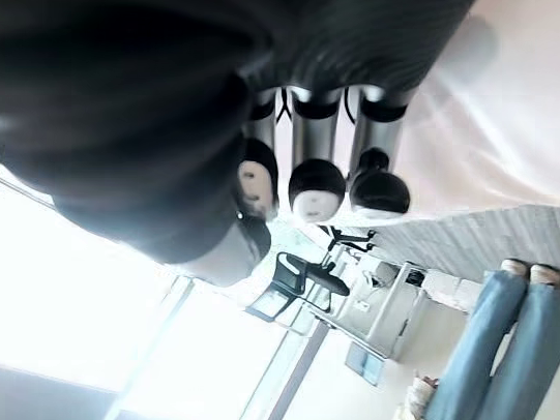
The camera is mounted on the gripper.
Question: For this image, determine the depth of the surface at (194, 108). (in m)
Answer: 0.060

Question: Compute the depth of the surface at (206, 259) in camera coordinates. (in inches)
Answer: 4.5

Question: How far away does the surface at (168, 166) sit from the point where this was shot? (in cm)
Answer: 6.4

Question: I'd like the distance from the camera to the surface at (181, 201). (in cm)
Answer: 7.4

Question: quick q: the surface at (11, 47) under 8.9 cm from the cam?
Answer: Yes

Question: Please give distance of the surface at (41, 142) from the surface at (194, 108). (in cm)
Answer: 2.8

